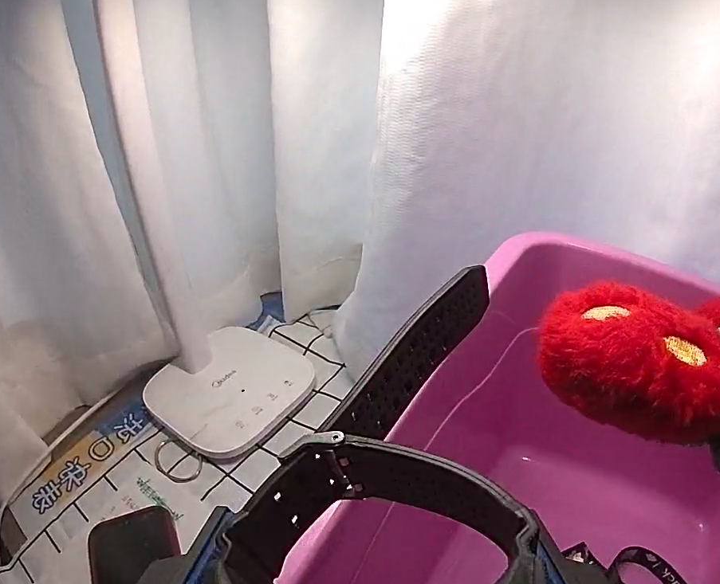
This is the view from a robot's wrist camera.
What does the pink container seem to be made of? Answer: The pink container seems to be made of smooth plastic.
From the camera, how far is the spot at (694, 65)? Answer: 22.3 centimetres
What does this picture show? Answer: A fuzzy red item with yellow patches sits in a pink tub beside a white lamp base and a dark phone on a grid-patterned surface, with pale curtains behind and a black strap in front.
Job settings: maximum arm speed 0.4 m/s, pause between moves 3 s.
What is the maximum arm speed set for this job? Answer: The maximum arm speed is set to 0.4 m/s.
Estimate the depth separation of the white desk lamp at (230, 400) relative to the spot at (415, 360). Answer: 29.0 centimetres
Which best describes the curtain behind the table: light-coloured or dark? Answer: Light-coloured.
